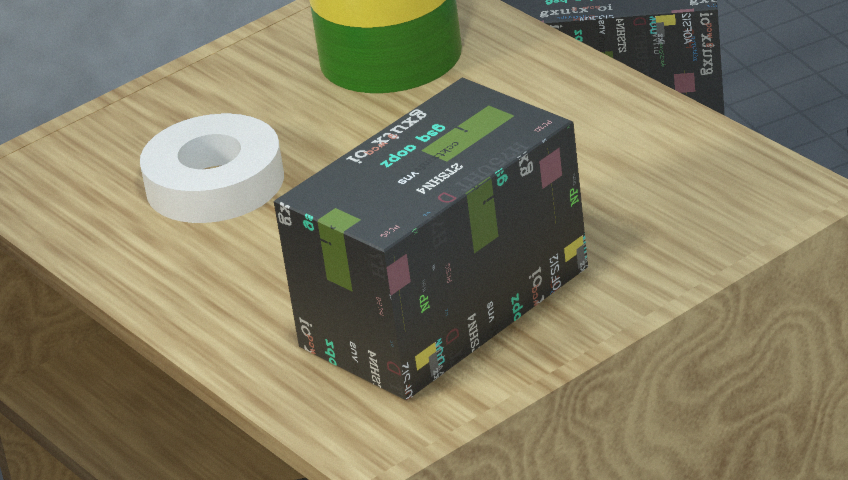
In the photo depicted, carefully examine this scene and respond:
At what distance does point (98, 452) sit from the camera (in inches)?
58.44

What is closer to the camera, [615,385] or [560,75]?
[615,385]

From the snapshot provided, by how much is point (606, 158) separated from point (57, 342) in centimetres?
33.4

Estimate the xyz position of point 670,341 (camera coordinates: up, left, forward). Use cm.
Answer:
(-4.6, -11.2, 130.6)

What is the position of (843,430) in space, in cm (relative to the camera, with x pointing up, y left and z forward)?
(-9.4, -20.7, 142.0)

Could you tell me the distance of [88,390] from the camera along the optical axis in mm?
1530

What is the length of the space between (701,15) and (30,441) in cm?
46.2

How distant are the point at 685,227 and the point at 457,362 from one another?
14.2cm

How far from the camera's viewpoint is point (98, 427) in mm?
1502

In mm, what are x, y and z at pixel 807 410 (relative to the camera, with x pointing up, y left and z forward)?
(-83, -186, 1394)

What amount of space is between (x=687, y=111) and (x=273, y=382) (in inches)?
11.00

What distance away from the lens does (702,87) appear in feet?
5.612

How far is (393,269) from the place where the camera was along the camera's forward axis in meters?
1.237

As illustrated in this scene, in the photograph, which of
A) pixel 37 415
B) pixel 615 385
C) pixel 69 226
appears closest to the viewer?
pixel 615 385

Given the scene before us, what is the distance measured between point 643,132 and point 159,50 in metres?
0.673

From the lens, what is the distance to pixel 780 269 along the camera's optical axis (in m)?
1.337

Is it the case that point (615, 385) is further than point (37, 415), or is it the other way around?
point (37, 415)

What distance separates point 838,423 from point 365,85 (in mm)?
300

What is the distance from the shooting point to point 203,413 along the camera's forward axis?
1501mm

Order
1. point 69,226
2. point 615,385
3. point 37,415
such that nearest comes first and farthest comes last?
1. point 615,385
2. point 69,226
3. point 37,415

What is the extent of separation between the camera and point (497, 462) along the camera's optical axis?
1.263m

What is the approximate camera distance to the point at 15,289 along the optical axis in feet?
4.994
